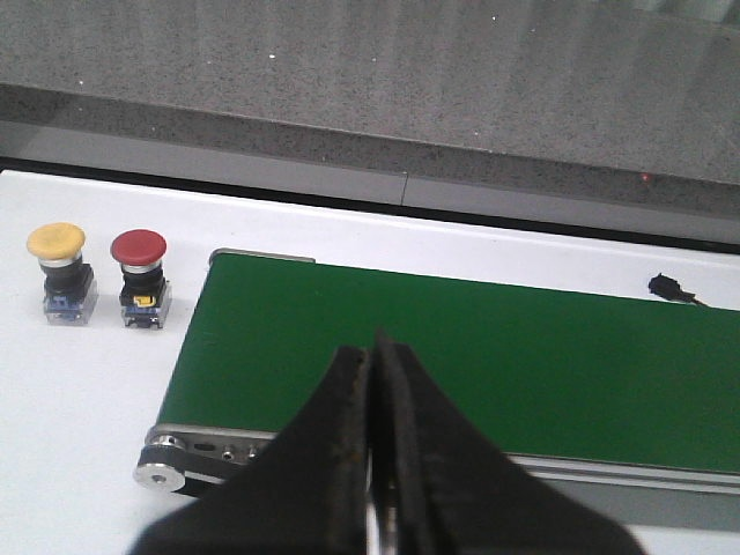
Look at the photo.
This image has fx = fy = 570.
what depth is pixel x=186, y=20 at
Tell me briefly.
Looks like 70.8 centimeters.
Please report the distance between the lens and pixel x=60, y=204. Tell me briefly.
Approximately 55.7 centimeters.
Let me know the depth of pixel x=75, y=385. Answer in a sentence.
I'd estimate 40.6 centimeters.
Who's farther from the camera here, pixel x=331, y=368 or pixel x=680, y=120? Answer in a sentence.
Pixel x=680, y=120 sits farther back.
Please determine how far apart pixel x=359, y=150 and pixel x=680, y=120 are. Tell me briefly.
Close to 39.9 centimeters.
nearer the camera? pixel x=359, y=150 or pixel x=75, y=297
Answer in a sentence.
Pixel x=75, y=297 is nearer.
